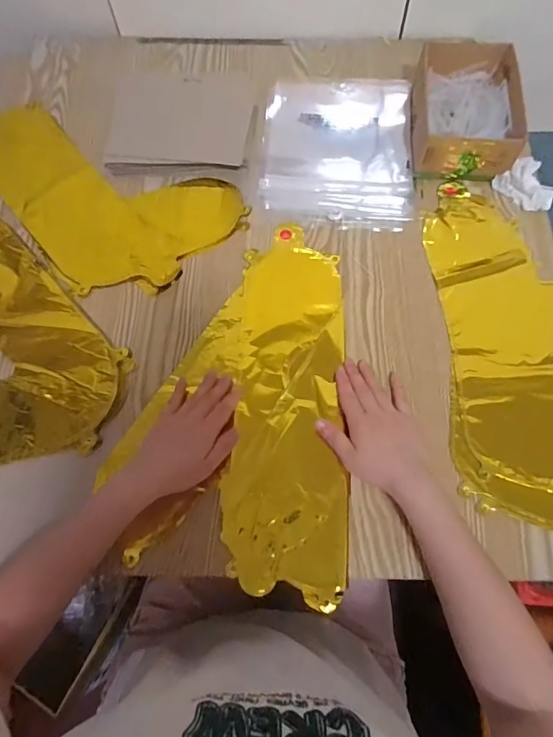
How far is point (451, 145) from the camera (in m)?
0.586
